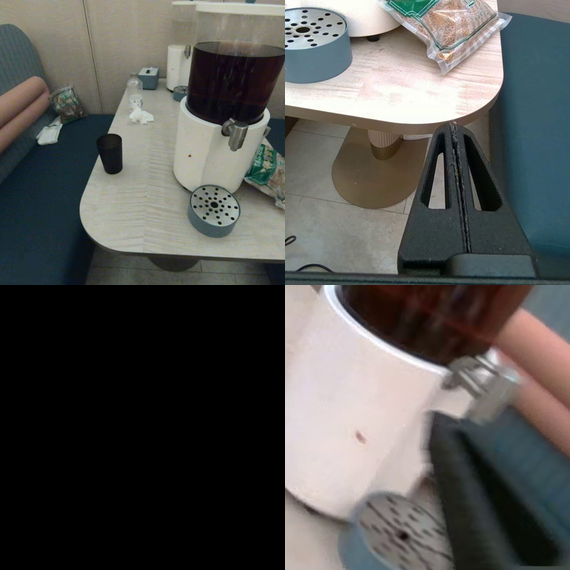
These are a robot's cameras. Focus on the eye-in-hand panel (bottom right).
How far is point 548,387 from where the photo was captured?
1395 mm

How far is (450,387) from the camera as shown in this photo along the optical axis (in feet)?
1.784

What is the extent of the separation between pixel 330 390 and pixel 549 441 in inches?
39.87

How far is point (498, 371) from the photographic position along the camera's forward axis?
505mm

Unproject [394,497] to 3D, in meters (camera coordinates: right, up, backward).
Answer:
(-0.042, -0.085, -0.633)

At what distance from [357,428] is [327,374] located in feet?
0.214

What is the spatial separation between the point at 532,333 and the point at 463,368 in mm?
920

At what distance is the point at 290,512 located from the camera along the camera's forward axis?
0.596 m

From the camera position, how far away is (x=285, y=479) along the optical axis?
0.594 m

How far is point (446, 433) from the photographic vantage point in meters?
0.114

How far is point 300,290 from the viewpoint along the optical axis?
1.090m

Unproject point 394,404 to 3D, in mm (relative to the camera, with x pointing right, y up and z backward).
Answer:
(-34, 24, -525)

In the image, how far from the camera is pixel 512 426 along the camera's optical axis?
152.1cm

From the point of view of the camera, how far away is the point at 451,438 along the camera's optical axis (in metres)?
0.113

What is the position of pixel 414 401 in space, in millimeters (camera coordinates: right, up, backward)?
(-15, 27, -529)

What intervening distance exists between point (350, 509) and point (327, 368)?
0.177 metres
